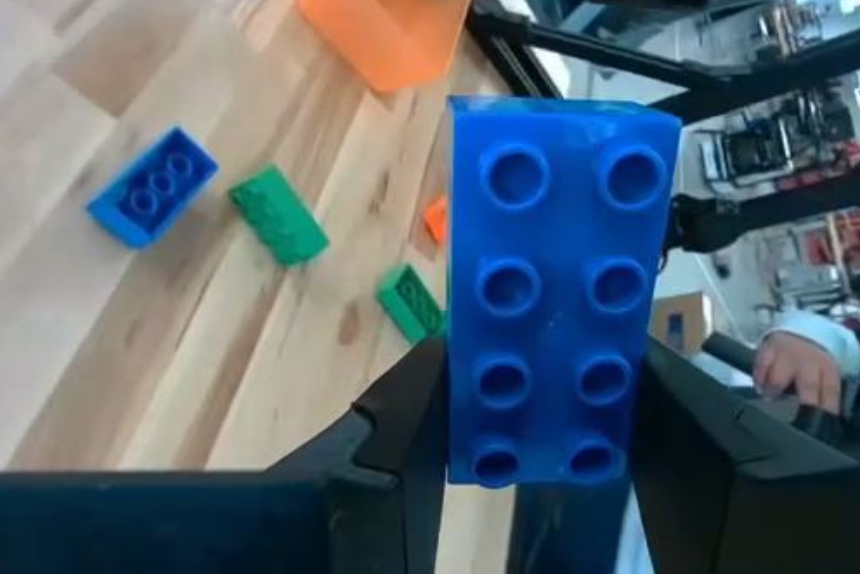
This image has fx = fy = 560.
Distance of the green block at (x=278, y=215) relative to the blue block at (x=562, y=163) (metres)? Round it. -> Approximately 0.31 metres.
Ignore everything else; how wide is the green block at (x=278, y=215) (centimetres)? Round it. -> Best guess: 4 centimetres.
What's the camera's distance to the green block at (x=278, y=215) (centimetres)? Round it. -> That's 36 centimetres.
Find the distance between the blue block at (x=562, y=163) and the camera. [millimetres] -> Close to 88 millimetres.
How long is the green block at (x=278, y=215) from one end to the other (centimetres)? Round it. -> My estimate is 6 centimetres.
